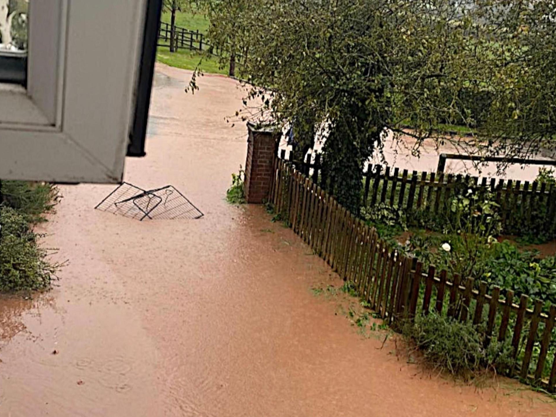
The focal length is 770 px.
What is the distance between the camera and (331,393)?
19.6 ft

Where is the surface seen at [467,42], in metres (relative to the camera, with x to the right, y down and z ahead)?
(2.23, -1.96, 8.95)

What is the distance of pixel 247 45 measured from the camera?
30.0ft

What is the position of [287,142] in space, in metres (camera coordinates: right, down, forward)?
(0.14, -0.99, 11.45)

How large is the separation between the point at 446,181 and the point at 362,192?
3.90 ft

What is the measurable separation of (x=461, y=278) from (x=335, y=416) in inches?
88.4

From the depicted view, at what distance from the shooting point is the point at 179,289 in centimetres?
784

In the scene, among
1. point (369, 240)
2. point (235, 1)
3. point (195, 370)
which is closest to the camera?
point (195, 370)

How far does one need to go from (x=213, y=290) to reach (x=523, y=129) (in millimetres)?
4672

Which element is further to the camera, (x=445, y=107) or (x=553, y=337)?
(x=445, y=107)

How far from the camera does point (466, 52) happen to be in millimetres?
8946

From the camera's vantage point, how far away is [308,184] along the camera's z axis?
947cm

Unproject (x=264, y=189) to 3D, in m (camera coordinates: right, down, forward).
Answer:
(-0.19, -0.27, 10.77)

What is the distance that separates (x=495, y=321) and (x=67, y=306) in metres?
3.91

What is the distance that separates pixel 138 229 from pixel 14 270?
89.4 inches

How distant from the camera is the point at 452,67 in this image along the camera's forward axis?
8634 mm

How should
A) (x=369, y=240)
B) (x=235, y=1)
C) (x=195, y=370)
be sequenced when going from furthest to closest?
(x=235, y=1) > (x=369, y=240) > (x=195, y=370)

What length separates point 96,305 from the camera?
24.1ft

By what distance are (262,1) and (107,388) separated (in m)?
4.94

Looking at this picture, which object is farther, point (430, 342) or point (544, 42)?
point (544, 42)

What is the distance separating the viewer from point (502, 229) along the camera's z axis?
33.8 ft

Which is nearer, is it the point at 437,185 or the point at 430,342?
the point at 430,342

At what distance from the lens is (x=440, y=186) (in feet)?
34.3
